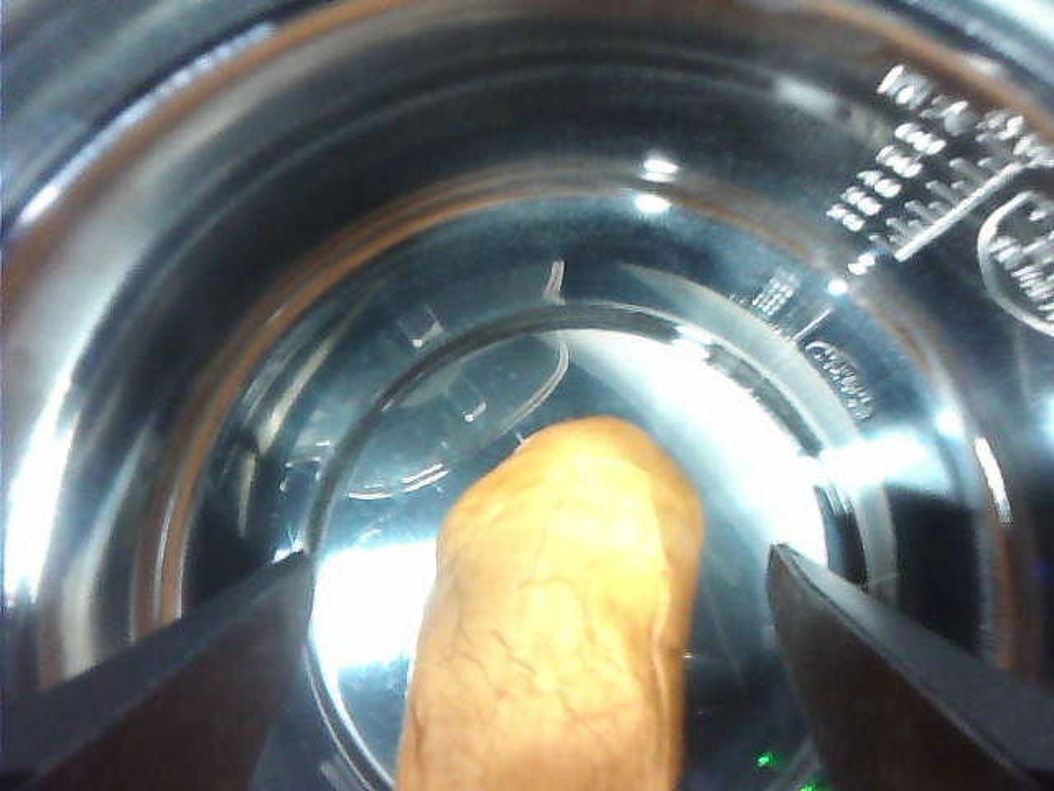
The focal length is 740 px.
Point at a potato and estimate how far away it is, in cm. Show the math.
Position in the image: (547, 683)
Endpoints: (431, 597), (688, 621)
Span in pixels = sqrt((688 - 431)^2 + (621 - 597)^2) = 258 px
Real span: about 4.2 cm
Distance = focal length * real span / span in pixels = 740 * 4.2 / 258 = 12.0 cm
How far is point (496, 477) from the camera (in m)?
0.13
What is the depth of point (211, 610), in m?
0.10
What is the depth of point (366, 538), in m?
0.19
